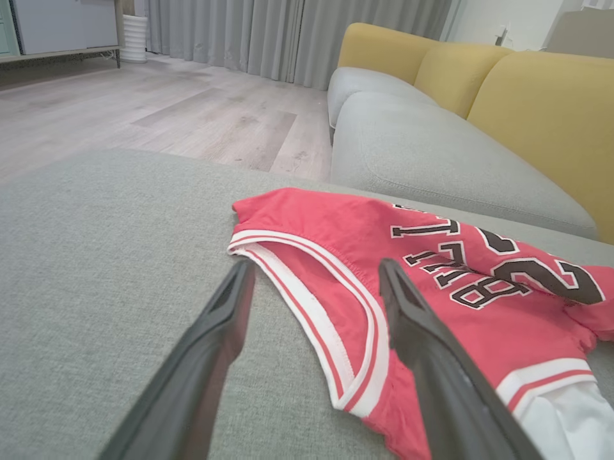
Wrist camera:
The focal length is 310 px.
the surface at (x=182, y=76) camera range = 2.70 m
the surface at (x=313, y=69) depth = 3.39 m
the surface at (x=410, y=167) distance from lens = 0.65 m
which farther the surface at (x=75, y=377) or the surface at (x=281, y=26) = The surface at (x=281, y=26)
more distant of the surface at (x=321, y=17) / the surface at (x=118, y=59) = The surface at (x=321, y=17)
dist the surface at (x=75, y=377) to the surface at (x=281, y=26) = 3.73 m
